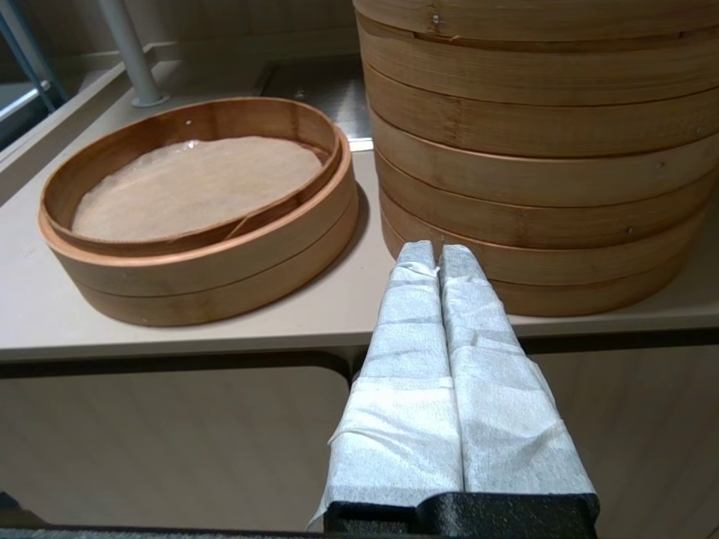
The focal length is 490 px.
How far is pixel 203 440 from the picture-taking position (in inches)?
18.56

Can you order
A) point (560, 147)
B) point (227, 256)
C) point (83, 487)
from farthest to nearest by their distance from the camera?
point (83, 487) > point (227, 256) > point (560, 147)

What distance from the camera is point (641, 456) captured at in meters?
0.459

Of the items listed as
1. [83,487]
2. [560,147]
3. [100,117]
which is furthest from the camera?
[100,117]

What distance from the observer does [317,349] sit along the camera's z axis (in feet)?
1.287

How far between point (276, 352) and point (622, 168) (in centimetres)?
28.1

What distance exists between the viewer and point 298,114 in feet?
1.712

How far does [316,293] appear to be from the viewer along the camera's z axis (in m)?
0.408

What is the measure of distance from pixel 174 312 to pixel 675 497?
1.824 feet

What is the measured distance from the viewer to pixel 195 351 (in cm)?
39.2

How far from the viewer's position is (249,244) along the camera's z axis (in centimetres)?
36.7

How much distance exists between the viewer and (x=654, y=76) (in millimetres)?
240

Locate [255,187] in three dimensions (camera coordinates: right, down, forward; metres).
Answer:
(-0.099, -0.078, 0.473)

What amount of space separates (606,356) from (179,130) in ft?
1.633

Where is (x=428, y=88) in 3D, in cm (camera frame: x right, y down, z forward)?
(4.1, -10.7, 28.7)

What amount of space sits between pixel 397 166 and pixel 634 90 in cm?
15.7

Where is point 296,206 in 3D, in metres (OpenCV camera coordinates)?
(-0.049, -0.049, 0.386)

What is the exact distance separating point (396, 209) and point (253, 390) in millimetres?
192

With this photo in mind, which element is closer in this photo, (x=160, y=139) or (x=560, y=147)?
(x=560, y=147)

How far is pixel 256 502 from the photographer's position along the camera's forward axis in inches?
21.94

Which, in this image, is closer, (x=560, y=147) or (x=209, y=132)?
(x=560, y=147)

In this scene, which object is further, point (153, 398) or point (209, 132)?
point (209, 132)

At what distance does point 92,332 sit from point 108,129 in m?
0.437
